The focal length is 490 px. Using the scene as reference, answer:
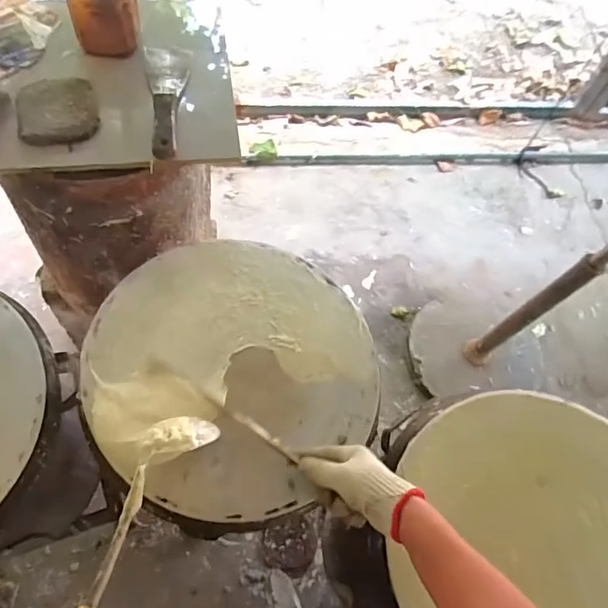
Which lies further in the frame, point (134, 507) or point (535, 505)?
point (535, 505)

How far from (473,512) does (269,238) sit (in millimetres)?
1311

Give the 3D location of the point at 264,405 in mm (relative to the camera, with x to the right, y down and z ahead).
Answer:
(-55, 134, 628)

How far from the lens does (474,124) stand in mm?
2302

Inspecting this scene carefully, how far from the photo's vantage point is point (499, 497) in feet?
2.067

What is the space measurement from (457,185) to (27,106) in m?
1.668

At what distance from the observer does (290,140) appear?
6.545ft

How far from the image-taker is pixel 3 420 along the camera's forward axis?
1.826ft

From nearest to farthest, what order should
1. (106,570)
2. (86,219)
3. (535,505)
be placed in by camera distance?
(106,570), (535,505), (86,219)

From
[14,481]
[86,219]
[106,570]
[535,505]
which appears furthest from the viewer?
[86,219]

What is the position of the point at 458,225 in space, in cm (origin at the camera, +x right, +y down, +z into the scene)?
(54.5, -27.5, 192.4)

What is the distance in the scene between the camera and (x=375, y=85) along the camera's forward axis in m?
2.379

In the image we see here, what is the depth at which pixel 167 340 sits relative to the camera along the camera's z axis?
0.629 m

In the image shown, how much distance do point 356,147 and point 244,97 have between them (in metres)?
0.549

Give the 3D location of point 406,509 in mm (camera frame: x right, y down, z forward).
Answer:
(97, 204, 487)

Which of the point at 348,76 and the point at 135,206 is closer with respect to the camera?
the point at 135,206

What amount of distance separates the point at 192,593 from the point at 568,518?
92.8 cm

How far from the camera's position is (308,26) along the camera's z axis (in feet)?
8.137

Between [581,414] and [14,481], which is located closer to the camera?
[14,481]

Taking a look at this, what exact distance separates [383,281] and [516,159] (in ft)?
2.728

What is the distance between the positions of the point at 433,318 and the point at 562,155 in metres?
1.028

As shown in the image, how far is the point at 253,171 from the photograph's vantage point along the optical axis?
1.908 meters

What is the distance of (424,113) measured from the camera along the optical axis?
7.455 feet
